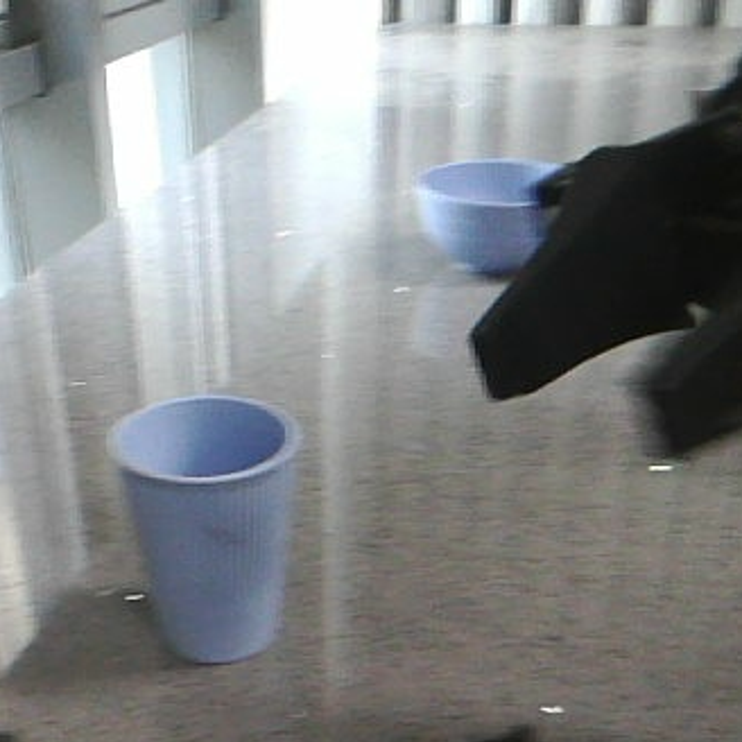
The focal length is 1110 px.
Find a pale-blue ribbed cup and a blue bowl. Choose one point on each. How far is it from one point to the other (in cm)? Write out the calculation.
Pale-blue ribbed cup: at (206, 528), depth ≈ 48.4 cm
Blue bowl: at (487, 209), depth ≈ 91.6 cm
Difference in the image plane ≈ 32.8 cm
Depth difference = 91.6 - 48.4 = 43.2 cm
Distance = √(difference in the image plane² + depth difference²) = √(32.8² + 43.2²) = 54.2 cm
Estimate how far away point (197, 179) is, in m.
1.28
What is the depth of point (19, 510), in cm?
64.7
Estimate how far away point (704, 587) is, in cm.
56.9
